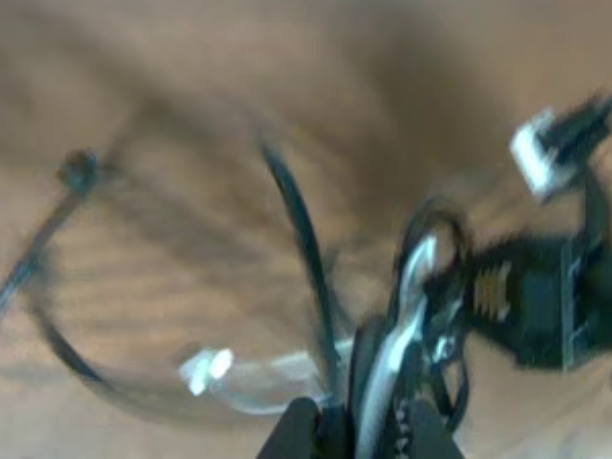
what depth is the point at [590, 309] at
About 31.3 cm
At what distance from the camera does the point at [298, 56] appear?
About 47.4 cm
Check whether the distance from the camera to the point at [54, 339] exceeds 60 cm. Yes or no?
No
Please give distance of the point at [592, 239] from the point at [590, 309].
About 3.9 cm
